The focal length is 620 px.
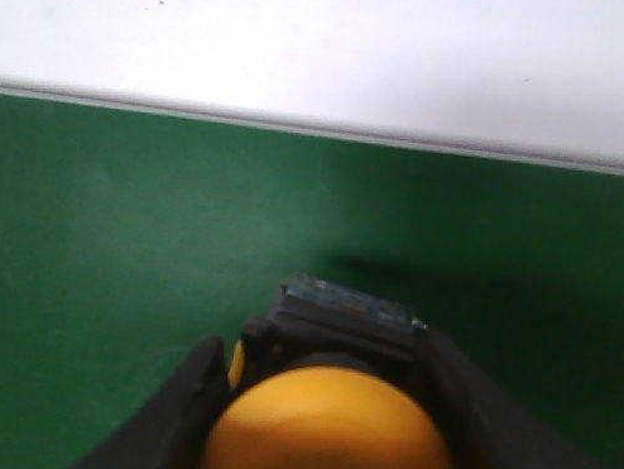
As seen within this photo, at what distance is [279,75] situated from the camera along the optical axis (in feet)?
0.812

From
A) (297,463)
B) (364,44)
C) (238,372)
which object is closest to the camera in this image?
(297,463)

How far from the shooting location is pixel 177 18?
0.818 feet

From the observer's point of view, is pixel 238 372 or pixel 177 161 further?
pixel 177 161

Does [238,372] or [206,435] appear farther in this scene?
[238,372]

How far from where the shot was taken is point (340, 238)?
18.2cm

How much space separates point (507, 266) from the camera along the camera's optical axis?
0.176 m

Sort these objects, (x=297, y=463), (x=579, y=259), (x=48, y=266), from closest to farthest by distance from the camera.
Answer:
(x=297, y=463), (x=579, y=259), (x=48, y=266)

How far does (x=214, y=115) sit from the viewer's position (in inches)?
10.01

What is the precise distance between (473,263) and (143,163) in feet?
0.333

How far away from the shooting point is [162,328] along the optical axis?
0.195 metres

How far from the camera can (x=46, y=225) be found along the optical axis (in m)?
0.196

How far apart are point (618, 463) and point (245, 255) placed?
0.404 ft

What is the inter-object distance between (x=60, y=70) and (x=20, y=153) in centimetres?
8.0

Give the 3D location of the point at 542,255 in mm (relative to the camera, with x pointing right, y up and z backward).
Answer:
(64, -6, -174)

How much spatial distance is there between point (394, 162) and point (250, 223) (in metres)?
0.046

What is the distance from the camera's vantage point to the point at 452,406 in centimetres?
9.0

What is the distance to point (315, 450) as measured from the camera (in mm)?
82

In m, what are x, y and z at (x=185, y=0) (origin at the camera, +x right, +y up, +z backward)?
(-0.051, 0.094, -0.248)

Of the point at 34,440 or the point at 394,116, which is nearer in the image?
the point at 34,440

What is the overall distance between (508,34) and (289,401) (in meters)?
0.194

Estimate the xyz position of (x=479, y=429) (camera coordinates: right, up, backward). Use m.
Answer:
(0.022, -0.025, -0.081)

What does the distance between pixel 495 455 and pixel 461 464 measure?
0.043ft
